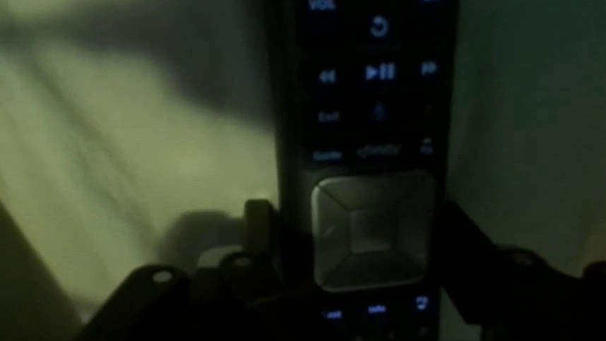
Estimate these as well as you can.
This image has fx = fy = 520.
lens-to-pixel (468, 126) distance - 6.5 inches.
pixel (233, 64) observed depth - 5.7 inches.
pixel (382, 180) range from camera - 5.5 inches.
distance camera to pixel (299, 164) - 5.3 inches.
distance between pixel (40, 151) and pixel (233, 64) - 2.4 inches.
